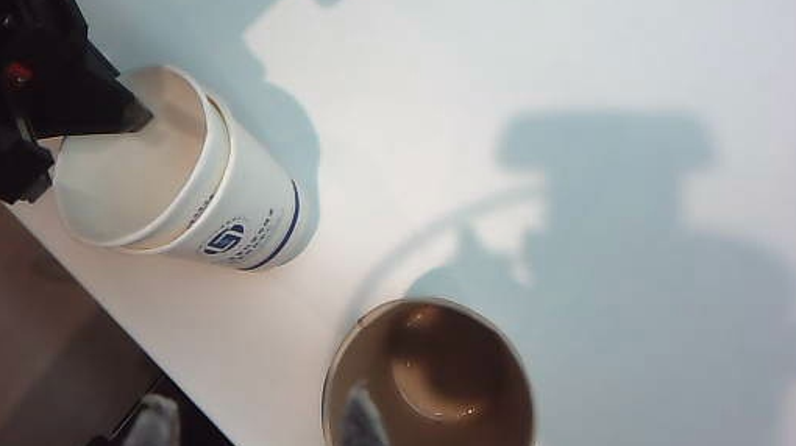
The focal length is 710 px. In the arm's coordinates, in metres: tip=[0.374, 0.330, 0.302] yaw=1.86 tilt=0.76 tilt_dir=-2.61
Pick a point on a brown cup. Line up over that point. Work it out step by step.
Brown cup: pixel (437, 395)
Spot straight below the gripper: (433, 303)
Offset right in the picture ≈ 0.000 m
Offset up in the picture ≈ -0.041 m
Picture right, in the arm's axes = (cos(yaw), sin(yaw)) = (cos(1.86), sin(1.86)) = (-0.285, 0.958)
Picture up, in the arm's axes = (-sin(yaw), cos(yaw)) = (-0.958, -0.285)
Move = offset right × picture right + offset up × picture up = 0.000 × (-0.285, 0.958) + (-0.041) × (-0.958, -0.285) = (0.039, 0.012) m
Goal = tip + move = (0.374, 0.330) + (0.039, 0.012) = (0.413, 0.342) m
Distance to move = √(0.039² + 0.012²) = 0.041 m
Lined up before the move (within 0.02 m)? 0.041 ≥ 0.02, so no
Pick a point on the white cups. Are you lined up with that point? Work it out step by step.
White cups: pixel (219, 200)
Spot straight below the gripper: (433, 303)
Offset right in the picture ≈ -0.069 m
Offset up in the picture ≈ 0.040 m
Picture right, in the arm's axes = (cos(yaw), sin(yaw)) = (cos(1.86), sin(1.86)) = (-0.285, 0.958)
Picture up, in the arm's axes = (-sin(yaw), cos(yaw)) = (-0.958, -0.285)
Move = offset right × picture right + offset up × picture up = -0.069 × (-0.285, 0.958) + 0.040 × (-0.958, -0.285) = (-0.019, -0.078) m
Goal = tip + move = (0.374, 0.330) + (-0.019, -0.078) = (0.355, 0.252) m
Distance to move = √((-0.019)² + (-0.078)²) = 0.080 m
Lined up (within 0.02 m)? 0.080 ≥ 0.02, so no
